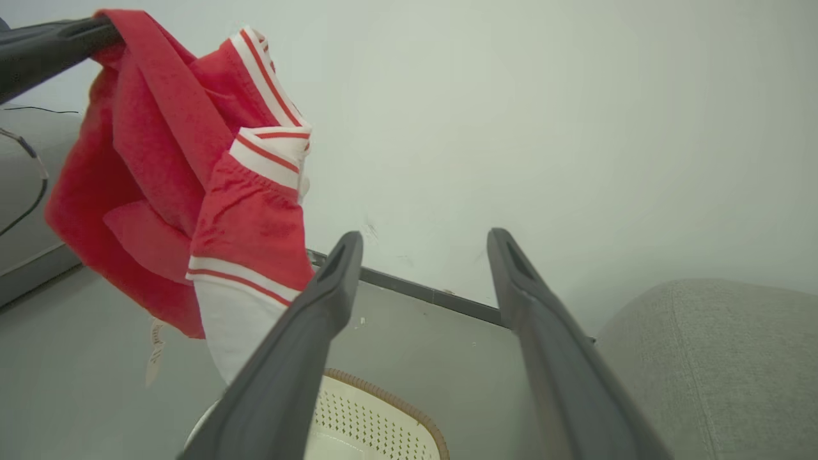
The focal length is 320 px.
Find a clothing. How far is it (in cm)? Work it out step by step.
Location: (174, 208)
Edge pixels: (68, 156), (302, 222)
Size in the image = √((302 - 68)² + (222 - 156)²) = 243 px
Physical size ≈ 13.7 cm
Depth = focal length · physical size / size in the image = 320 · 13.7 / 243 = 18.0 cm
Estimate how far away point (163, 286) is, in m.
0.220
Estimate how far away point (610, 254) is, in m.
0.490
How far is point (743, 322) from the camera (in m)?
0.267
